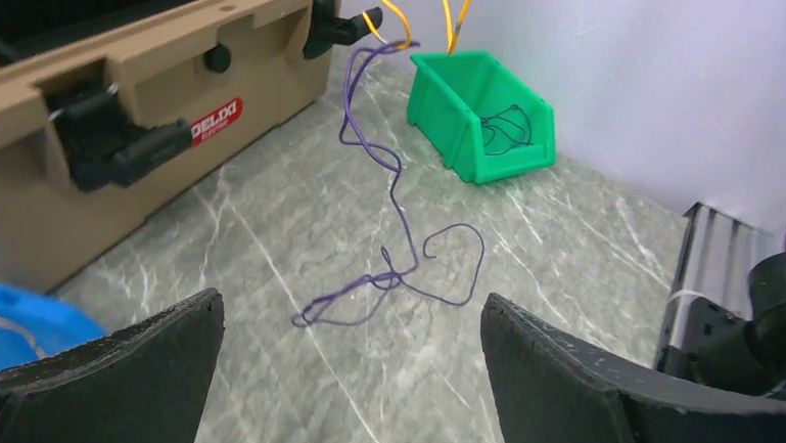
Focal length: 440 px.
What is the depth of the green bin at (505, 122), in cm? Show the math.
Physical size ≈ 17.5 cm
Edges: (408, 120), (552, 113)
Size in the image = sqrt((552 - 408)^2 + (120 - 113)^2) = 144 px
Distance = focal length * physical size / size in the image = 440 * 17.5 / 144 = 53.5 cm
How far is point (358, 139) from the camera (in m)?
0.542
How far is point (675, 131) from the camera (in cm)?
55.0
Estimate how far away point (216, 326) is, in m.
0.141
